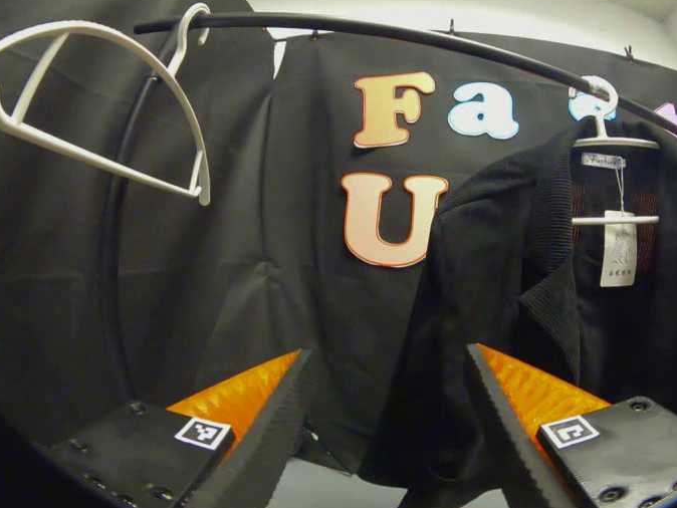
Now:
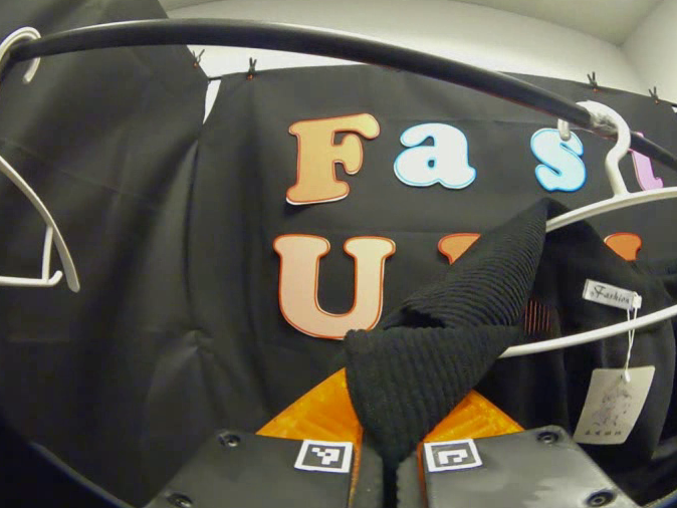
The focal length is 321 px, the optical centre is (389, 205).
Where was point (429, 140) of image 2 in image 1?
[478, 96]
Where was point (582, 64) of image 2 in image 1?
[622, 37]
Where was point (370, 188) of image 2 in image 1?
[426, 135]
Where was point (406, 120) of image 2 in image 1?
[458, 79]
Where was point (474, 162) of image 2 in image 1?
[518, 117]
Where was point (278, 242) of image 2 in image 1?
[346, 179]
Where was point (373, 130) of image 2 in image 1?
[429, 86]
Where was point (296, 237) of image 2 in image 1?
[362, 175]
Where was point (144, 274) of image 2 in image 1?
[224, 209]
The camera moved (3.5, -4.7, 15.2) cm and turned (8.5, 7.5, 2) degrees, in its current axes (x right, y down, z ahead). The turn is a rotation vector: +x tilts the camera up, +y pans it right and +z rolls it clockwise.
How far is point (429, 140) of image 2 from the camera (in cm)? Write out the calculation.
Same point in image 1: (478, 96)
Lens distortion: too large to triangulate
Estimated depth ≈ 95.4 cm
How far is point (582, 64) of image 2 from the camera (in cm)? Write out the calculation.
Same point in image 1: (622, 37)
Lens distortion: too large to triangulate
Estimated depth ≈ 162.4 cm
